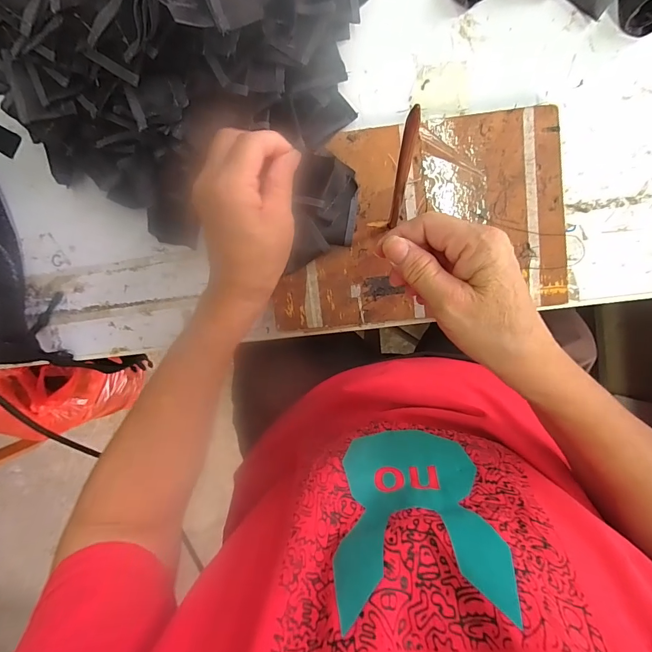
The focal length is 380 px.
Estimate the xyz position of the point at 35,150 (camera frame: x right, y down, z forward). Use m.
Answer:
(-0.295, -0.181, 0.389)

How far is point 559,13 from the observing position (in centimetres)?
30.8

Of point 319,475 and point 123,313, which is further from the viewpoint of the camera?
point 123,313

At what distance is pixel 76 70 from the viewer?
0.281 m

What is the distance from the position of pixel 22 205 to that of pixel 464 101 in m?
0.449

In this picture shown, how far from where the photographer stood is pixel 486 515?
0.689 ft

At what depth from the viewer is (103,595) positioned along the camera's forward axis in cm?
22.4

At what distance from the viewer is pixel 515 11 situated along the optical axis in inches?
12.31

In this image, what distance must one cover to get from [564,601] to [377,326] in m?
0.236

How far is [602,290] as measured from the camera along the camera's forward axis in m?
0.335

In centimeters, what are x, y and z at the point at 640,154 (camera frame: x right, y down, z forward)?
(28.3, -15.5, 31.7)

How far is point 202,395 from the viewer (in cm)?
27.8

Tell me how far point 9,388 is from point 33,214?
937 mm

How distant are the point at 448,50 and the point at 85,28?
0.948 feet

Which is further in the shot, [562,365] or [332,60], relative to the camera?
[332,60]

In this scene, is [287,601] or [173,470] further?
[173,470]

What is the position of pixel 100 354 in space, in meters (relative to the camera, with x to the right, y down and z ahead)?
(-0.231, 0.027, 0.406)

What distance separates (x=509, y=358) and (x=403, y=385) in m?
0.142

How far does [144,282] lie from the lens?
392 mm

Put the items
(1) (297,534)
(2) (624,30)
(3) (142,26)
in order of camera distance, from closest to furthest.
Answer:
(1) (297,534), (3) (142,26), (2) (624,30)

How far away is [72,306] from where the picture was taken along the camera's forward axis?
404 mm

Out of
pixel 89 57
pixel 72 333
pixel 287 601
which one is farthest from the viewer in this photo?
pixel 72 333

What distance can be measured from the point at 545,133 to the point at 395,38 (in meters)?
0.162
